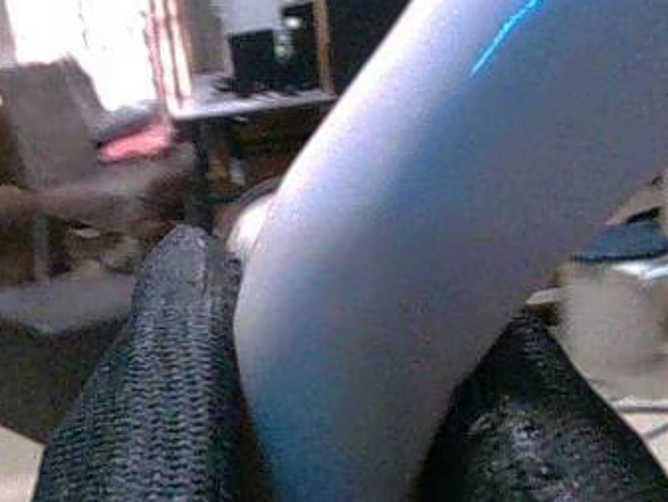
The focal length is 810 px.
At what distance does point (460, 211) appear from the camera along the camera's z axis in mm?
62

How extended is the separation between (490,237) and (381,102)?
0.045ft

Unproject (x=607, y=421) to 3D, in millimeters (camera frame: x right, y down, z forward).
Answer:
(22, 14, 69)

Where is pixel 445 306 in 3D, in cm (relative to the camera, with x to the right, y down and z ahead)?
(0.8, 0.4, 6.4)

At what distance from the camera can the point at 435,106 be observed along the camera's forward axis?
0.062 m

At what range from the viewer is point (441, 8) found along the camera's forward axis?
65mm

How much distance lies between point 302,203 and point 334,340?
0.038ft

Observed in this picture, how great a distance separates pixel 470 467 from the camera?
65mm

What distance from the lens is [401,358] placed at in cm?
6.6

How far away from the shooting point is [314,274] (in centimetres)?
6.5

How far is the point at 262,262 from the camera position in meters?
0.070

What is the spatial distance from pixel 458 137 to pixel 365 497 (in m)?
0.032

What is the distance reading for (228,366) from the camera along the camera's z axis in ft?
0.228

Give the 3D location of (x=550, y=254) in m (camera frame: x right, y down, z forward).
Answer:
(0.017, 0.000, 0.065)

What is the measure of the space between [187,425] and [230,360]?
0.036ft

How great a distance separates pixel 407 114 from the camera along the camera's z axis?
6.3 centimetres
